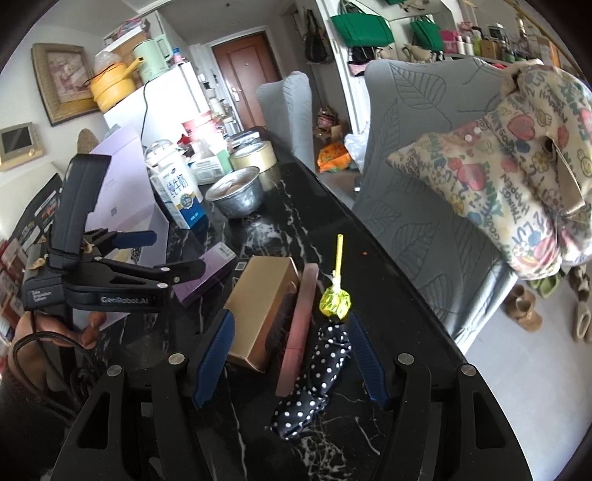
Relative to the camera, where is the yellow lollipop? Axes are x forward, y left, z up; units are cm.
(17.7, -3.6, -3.9)
